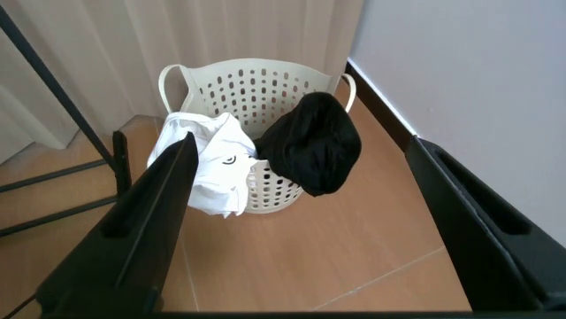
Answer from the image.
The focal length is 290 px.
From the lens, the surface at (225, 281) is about 0.787 metres away.
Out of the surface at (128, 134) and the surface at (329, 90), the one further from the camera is the surface at (128, 134).
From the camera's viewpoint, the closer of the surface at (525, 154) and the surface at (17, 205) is the surface at (525, 154).
